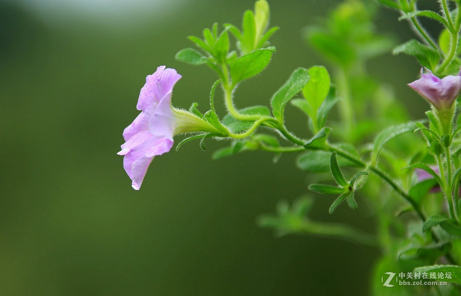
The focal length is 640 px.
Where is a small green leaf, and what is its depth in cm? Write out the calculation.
Location: (288, 92)
Endpoints: (273, 113), (305, 69)
Apparent size = √((305 − 273)² + (113 − 69)²) = 54 px
Real size ≈ 2.4 cm
Depth = focal length × real size / apparent size = 640 × 2.4 / 54 = 28.4 cm
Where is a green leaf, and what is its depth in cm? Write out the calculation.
Location: (319, 161)
Endpoints: (296, 161), (355, 164)
Apparent size = √((355 − 296)² + (164 − 161)²) = 59 px
Real size ≈ 2.8 cm
Depth = focal length × real size / apparent size = 640 × 2.8 / 59 = 30.4 cm
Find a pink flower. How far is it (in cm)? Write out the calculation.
Location: (156, 125)
Endpoints: (131, 185), (177, 72)
Apparent size = √((177 − 131)² + (185 − 72)²) = 122 px
Real size ≈ 4.8 cm
Depth = focal length × real size / apparent size = 640 × 4.8 / 122 = 25.2 cm
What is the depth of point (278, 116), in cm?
27.3
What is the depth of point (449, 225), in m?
0.266
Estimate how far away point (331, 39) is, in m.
0.442
